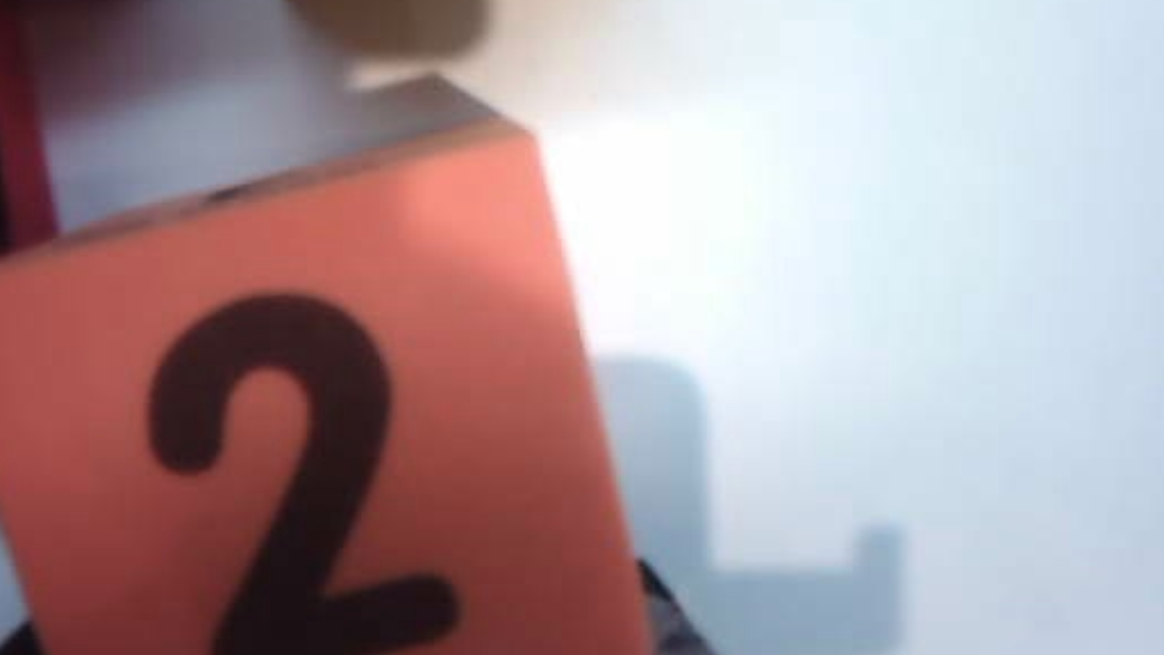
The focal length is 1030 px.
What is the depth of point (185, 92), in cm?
13.0
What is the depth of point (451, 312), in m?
0.082
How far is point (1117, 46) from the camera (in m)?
0.134
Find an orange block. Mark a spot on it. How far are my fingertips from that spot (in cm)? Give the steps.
Where the fingertips would meet: pixel (370, 600), depth ~ 9.5 cm
Orange block: pixel (283, 412), depth ~ 8.3 cm
Forward = object depth - fingertip depth = 8.3 - 9.5 = -1.2 cm
Right of the fingertips ~ -0.6 cm
Down from the fingertips ~ -2.0 cm
Total distance = sqrt(forward**2 + right**2 + down**2) = sqrt((-1.2)**2 + (-0.6)**2 + (-2.0)**2) = 2.4 cm
